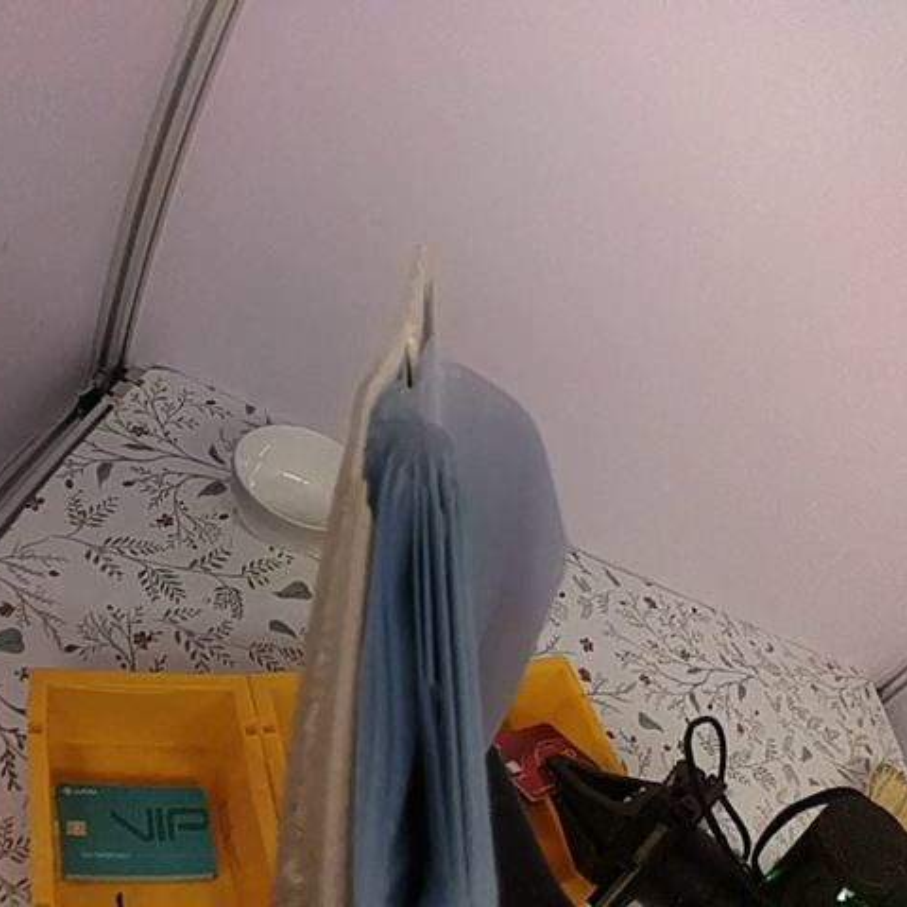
Judging by the camera view, is the red card located at <526, 747> within 0.5m of the gripper's fingertips, straight-line?
a. Yes
b. No
a.
So in this frame, is the gripper off to the left or the right of the yellow three-compartment bin located at <214, 732>?
a. left
b. right
b.
Moving the gripper 0.1m ahead, are its fingertips left short of the yellow three-compartment bin located at <214, 732>?
a. Yes
b. No
a.
